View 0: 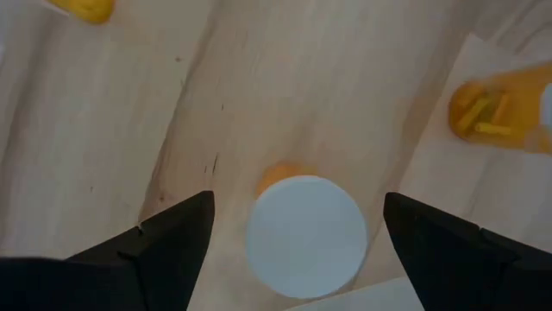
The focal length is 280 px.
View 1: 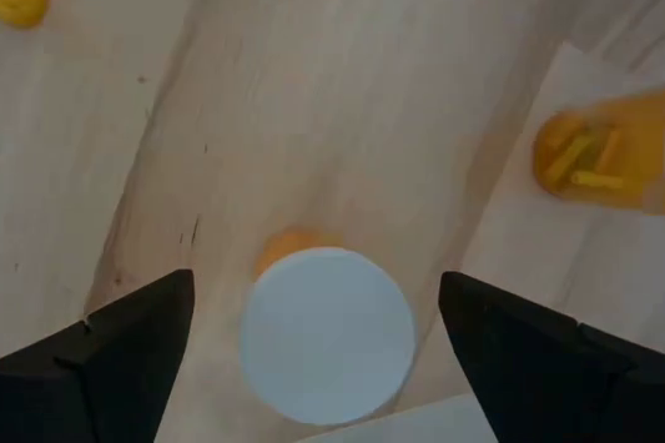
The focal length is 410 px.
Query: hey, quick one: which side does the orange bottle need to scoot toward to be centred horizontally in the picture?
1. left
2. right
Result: 1
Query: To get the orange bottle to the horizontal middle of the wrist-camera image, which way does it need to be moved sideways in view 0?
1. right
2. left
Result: 2
